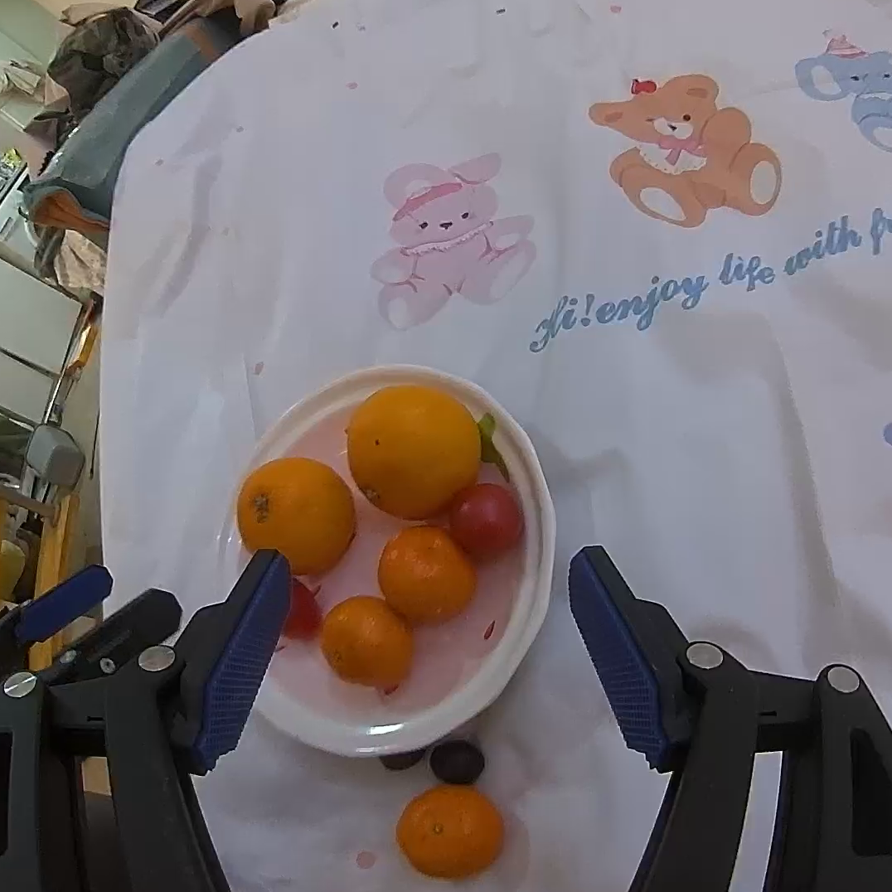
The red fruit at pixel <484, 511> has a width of 1.2 in.
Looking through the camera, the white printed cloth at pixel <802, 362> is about 6.9 in away.
